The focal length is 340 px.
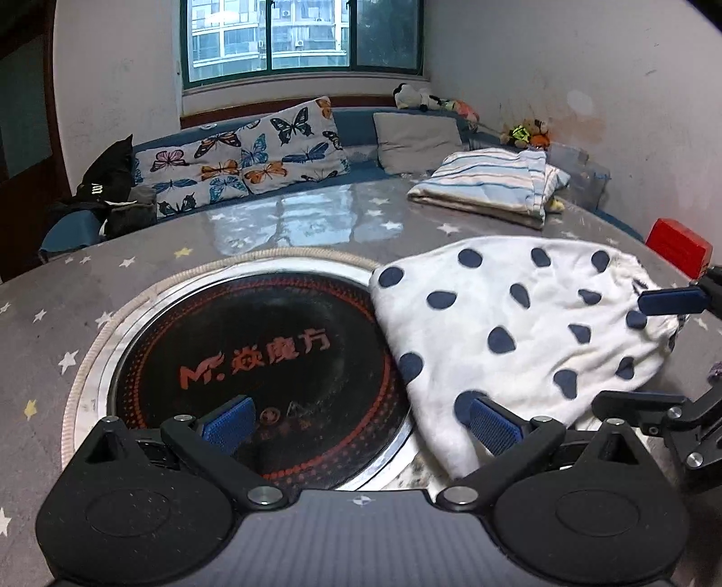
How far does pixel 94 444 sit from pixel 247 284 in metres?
0.24

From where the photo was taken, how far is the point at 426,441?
0.524 feet

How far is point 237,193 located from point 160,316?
1.41 meters

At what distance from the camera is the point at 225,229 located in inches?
15.55

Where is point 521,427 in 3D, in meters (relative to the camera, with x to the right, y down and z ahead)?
(0.055, 0.039, 0.103)

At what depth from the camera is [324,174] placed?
1685 mm

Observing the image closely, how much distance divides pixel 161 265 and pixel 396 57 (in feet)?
9.80

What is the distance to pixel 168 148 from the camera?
137.1cm

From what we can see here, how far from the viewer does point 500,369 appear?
0.559ft

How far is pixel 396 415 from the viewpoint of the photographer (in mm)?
190

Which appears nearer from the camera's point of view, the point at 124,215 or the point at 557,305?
the point at 557,305

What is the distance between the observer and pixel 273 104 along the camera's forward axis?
1.90 meters

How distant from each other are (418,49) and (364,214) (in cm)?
298.4

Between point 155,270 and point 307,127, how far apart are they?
5.257ft

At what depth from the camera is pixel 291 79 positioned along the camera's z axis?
1984 mm

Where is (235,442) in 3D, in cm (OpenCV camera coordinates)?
(-5.3, 5.1, 12.3)

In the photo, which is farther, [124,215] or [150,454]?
[124,215]

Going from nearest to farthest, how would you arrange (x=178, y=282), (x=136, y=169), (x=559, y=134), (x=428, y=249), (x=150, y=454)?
1. (x=150, y=454)
2. (x=178, y=282)
3. (x=428, y=249)
4. (x=136, y=169)
5. (x=559, y=134)

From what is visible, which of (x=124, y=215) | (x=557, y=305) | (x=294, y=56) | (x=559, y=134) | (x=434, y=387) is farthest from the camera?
(x=294, y=56)

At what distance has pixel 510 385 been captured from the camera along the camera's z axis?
16.1 cm

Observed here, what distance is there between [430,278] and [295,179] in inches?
62.81

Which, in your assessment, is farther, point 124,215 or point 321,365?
point 124,215

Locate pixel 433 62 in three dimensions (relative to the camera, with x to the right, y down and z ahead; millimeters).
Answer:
(596, -2205, 2250)
